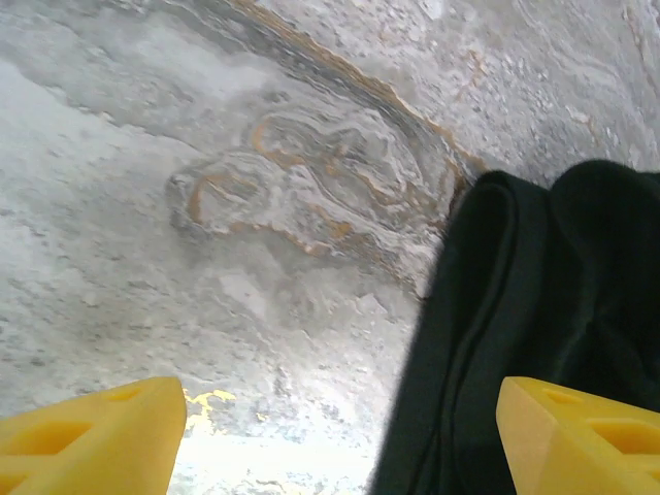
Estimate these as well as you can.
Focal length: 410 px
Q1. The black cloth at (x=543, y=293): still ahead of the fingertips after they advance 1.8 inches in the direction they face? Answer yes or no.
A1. yes

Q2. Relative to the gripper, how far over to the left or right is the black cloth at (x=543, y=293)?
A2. Close to 3.0 inches right.

